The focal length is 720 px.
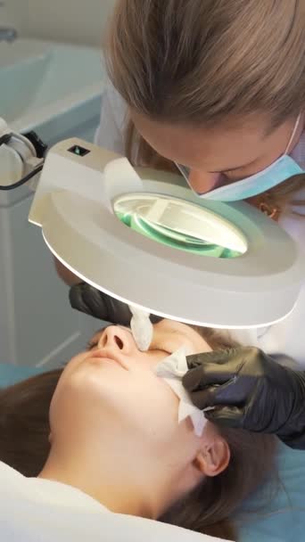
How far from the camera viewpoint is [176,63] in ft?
2.43

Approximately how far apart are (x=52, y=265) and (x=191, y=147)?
4.63 ft

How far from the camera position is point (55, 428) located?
52.9 inches

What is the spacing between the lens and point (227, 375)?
1119 millimetres

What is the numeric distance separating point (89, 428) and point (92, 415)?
0.02 meters

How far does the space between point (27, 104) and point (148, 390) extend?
1282 millimetres

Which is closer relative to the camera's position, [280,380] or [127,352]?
[280,380]

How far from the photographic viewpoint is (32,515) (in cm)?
111

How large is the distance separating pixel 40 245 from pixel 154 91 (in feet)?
4.59

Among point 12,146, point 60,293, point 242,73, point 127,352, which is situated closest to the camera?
point 242,73

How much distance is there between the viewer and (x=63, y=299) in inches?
91.5

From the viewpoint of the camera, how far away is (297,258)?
85 centimetres

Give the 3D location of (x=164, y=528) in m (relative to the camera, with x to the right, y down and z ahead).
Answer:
(0.02, 0.41, 1.13)

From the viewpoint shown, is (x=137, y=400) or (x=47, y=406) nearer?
(x=137, y=400)

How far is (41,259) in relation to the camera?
2.15 meters

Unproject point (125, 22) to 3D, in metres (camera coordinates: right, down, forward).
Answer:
(-0.03, -0.27, 0.78)

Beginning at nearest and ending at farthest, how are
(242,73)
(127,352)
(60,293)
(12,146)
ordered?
1. (242,73)
2. (12,146)
3. (127,352)
4. (60,293)

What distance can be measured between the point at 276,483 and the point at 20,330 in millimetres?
984

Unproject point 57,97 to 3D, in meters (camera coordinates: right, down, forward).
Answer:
(-0.30, -0.55, 2.27)

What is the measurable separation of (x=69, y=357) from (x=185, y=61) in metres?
1.83

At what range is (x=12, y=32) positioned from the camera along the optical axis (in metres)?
2.19

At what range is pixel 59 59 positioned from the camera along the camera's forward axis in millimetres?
2314
